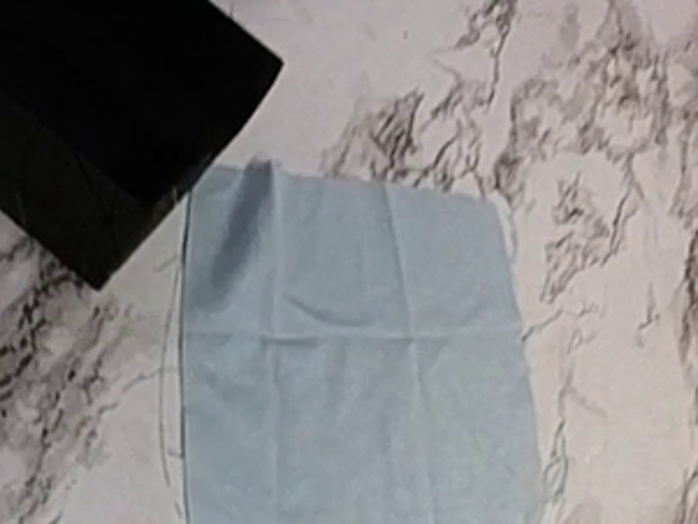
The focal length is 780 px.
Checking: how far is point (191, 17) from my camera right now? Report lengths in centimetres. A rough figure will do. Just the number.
22
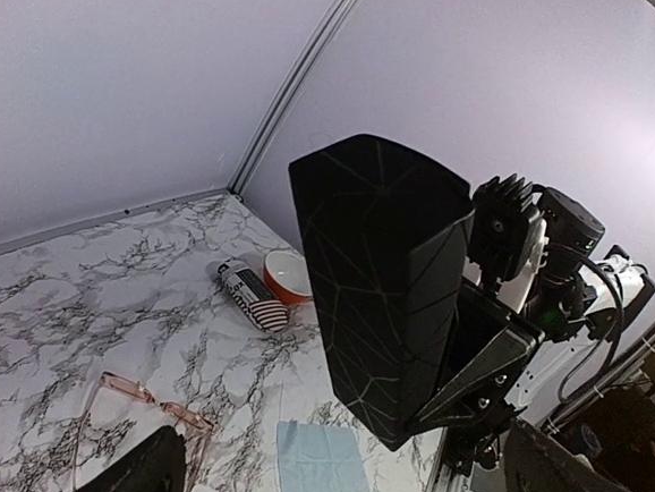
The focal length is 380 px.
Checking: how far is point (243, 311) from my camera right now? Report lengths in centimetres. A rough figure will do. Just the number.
64
